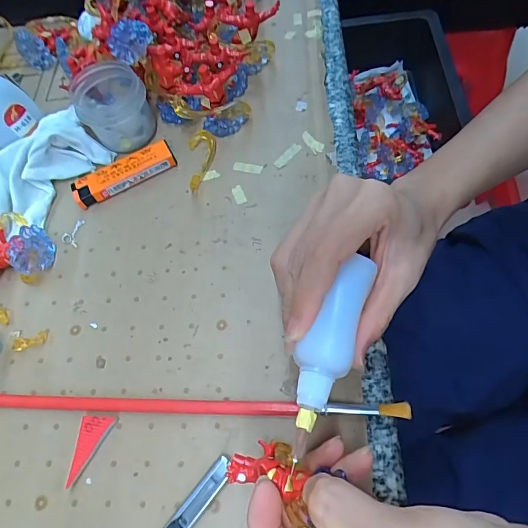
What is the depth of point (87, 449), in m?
0.24
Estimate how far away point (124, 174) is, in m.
0.31
